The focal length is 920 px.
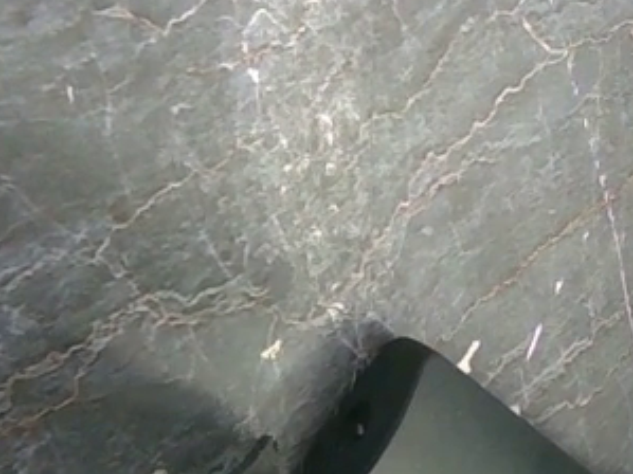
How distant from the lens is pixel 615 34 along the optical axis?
0.597ft

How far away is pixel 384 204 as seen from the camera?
15.7cm

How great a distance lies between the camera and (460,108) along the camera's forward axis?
0.529 feet

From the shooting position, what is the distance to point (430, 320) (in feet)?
0.562

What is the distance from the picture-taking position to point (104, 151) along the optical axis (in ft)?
0.414

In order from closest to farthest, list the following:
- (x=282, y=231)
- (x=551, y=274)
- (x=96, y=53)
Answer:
(x=96, y=53), (x=282, y=231), (x=551, y=274)

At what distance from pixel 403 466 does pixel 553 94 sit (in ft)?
0.251

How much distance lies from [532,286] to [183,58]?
3.57 inches

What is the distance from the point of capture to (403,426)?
0.154 metres

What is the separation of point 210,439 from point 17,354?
0.035 m

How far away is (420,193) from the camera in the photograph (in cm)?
16.1

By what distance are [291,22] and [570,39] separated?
63mm

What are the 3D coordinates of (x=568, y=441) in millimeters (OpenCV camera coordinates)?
(61, 49, 211)

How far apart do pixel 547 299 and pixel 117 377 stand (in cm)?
9.5

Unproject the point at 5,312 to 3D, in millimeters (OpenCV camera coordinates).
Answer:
(-38, 10, 124)

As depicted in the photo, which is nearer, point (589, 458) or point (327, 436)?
point (327, 436)

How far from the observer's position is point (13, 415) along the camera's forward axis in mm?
128

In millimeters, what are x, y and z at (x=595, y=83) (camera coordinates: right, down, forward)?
(56, -31, 182)

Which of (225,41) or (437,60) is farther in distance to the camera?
(437,60)

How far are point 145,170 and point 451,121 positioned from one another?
0.186 ft

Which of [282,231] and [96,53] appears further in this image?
[282,231]

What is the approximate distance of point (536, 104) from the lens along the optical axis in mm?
173

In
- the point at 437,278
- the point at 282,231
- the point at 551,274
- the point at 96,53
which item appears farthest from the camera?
the point at 551,274
